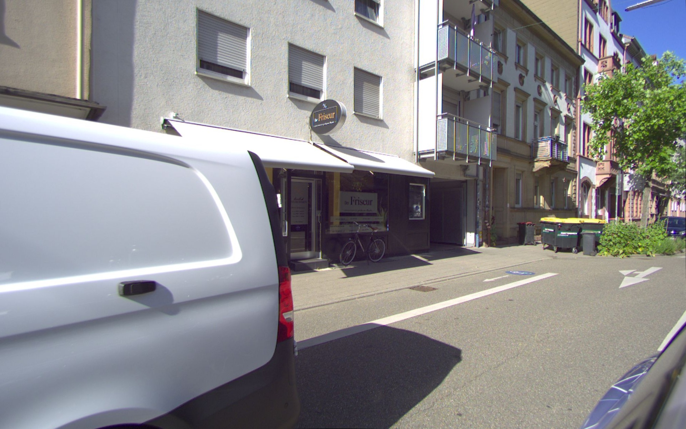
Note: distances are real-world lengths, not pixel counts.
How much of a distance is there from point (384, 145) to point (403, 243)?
3.14 meters

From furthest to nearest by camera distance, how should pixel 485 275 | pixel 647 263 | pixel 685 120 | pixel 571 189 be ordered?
1. pixel 571 189
2. pixel 685 120
3. pixel 647 263
4. pixel 485 275

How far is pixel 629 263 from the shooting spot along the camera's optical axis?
36.6ft

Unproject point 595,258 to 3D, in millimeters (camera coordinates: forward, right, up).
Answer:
(12499, 9038, -1617)

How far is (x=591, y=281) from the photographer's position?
802cm

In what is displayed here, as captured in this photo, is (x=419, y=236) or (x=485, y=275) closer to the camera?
(x=485, y=275)

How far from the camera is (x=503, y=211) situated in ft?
55.0

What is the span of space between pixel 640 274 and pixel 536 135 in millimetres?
11382

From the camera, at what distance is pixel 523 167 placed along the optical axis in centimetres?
1758

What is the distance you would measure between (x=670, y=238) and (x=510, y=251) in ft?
22.3

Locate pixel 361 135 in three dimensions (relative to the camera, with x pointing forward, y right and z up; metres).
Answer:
(10.51, 0.68, 2.15)

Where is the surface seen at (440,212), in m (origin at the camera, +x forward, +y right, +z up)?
(16.12, 4.62, -0.08)

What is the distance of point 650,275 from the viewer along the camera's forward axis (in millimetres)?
8766

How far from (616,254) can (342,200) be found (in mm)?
11216

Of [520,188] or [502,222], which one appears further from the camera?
[520,188]

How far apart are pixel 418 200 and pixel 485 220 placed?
447 centimetres

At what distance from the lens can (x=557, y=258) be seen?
1264 centimetres

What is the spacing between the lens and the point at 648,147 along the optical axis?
14501 millimetres

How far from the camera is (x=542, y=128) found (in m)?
19.5

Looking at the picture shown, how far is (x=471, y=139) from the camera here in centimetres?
1192

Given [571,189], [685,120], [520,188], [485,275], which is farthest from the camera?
[571,189]

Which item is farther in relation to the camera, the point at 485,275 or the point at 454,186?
the point at 454,186

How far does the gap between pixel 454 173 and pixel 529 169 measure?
678 cm
